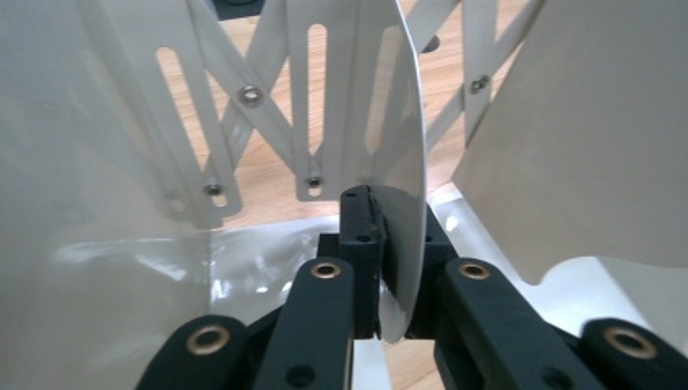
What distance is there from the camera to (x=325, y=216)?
220 millimetres

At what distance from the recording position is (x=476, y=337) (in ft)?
0.19

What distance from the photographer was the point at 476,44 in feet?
0.48

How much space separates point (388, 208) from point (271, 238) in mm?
128

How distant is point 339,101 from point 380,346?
0.400 feet

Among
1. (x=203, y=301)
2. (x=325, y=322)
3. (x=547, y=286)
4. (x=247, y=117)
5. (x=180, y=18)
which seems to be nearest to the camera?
(x=325, y=322)

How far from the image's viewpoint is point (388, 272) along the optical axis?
0.305 ft

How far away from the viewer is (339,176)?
179mm

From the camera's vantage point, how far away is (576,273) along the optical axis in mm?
211

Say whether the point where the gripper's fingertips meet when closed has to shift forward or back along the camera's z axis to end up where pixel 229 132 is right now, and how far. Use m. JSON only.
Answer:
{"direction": "forward", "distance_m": 0.050}

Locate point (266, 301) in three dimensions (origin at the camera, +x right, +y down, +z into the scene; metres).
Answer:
(-0.041, 0.056, 0.187)

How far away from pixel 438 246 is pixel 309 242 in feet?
0.45

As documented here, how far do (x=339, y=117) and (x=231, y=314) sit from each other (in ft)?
0.38

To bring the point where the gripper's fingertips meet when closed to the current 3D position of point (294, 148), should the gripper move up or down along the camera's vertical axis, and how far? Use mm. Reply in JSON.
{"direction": "up", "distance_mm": 30}

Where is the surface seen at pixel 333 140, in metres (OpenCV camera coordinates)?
(-0.005, -0.026, 0.167)

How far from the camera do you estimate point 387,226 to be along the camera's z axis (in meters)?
0.10

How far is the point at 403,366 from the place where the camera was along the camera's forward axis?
0.572ft

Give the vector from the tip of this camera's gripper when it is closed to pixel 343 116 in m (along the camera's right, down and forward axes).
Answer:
(-0.010, -0.043, 0.043)

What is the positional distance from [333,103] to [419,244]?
9.1 centimetres

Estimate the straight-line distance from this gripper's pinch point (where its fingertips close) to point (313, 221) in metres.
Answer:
0.11

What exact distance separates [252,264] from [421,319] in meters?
0.14

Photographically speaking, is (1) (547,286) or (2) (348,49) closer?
(2) (348,49)

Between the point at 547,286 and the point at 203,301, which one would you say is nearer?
the point at 203,301

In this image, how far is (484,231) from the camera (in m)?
0.22

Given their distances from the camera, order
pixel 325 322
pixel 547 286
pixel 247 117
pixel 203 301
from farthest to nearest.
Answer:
pixel 547 286, pixel 203 301, pixel 247 117, pixel 325 322

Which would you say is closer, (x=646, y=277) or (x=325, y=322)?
(x=325, y=322)

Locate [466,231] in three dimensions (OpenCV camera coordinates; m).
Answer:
(0.077, 0.023, 0.222)
